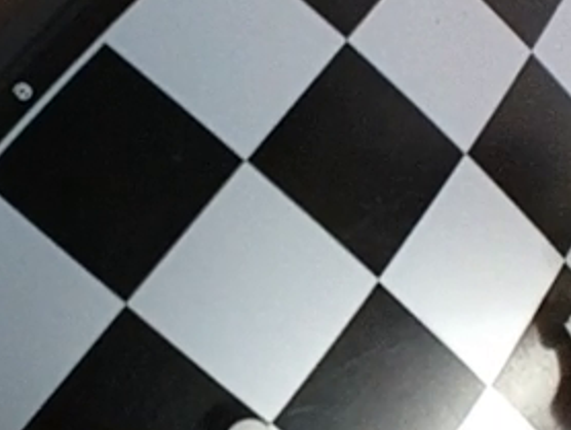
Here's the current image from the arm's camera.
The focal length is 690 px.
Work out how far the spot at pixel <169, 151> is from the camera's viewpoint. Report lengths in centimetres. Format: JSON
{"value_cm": 11.4}
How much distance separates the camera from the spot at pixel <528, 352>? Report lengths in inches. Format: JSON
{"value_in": 5.2}
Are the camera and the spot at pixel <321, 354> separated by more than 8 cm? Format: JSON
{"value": true}
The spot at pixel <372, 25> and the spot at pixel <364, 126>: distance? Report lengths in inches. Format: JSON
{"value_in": 0.8}
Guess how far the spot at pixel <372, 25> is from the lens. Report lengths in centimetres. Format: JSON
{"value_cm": 13.0}
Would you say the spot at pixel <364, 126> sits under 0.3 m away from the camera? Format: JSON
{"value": true}
